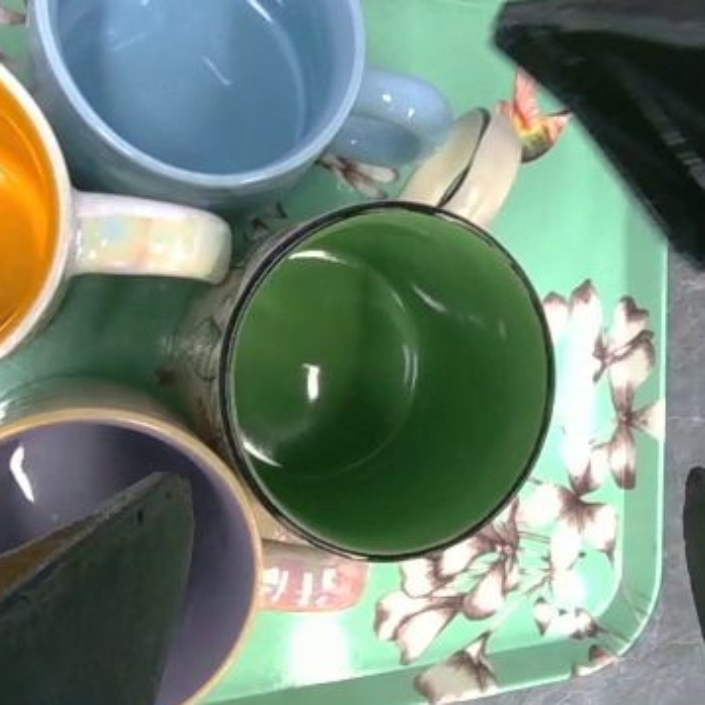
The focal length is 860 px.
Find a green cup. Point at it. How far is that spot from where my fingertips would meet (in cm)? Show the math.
Where the fingertips would meet: pixel (432, 489), depth ≈ 14.9 cm
Green cup: pixel (370, 340), depth ≈ 34.1 cm
Forward = object depth - fingertip depth = 34.1 - 14.9 = 19.2 cm
Right of the fingertips ≈ -2.8 cm
Down from the fingertips ≈ -3.5 cm
Straight-line distance = √(forward² + right² + down²) = √(19.2² + (-2.8)² + (-3.5)²) = 19.7 cm
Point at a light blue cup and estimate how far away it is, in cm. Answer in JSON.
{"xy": [206, 81], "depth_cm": 31.6}
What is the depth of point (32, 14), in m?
0.223
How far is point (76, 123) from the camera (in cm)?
23.2
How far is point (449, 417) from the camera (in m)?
0.299
